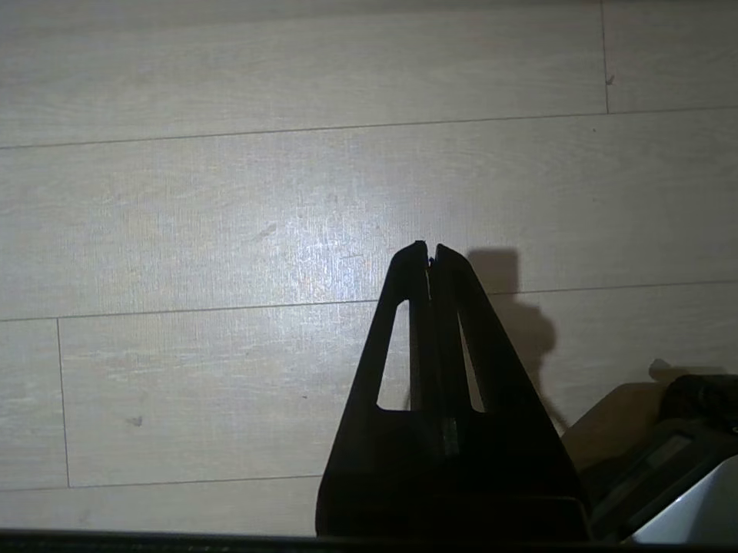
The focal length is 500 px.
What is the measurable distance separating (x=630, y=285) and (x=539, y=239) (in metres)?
0.116

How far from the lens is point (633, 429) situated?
0.553 meters

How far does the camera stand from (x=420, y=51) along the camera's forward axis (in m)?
0.557

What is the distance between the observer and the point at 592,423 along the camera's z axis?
555mm

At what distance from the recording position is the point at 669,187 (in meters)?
0.549

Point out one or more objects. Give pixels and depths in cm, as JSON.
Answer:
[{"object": "floor", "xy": [199, 231], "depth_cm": 57.0}]

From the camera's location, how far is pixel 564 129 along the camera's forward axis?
1.813ft

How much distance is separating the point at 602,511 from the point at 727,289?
1.117 ft

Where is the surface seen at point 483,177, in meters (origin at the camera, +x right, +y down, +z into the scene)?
(0.129, -0.111, 0.557)

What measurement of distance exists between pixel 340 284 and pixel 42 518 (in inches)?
17.29

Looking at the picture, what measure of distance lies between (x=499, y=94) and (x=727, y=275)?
329 mm

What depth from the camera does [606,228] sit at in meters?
0.553

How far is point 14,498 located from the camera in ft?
1.924

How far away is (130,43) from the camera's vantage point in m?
0.570

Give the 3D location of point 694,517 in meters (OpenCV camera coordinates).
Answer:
(0.212, 0.157, 0.314)
